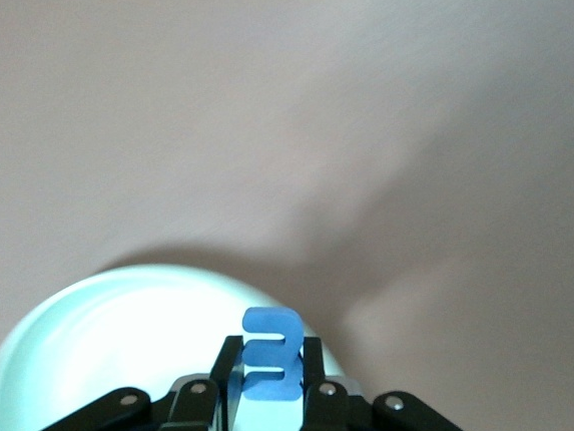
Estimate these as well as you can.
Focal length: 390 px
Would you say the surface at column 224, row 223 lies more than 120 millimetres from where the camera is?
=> yep
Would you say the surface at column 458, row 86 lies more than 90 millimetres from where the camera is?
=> yep
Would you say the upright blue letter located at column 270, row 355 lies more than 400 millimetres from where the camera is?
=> nope
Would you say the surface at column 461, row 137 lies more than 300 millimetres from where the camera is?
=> nope
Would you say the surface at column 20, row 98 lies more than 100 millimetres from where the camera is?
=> yep
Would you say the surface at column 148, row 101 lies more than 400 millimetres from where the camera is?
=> nope
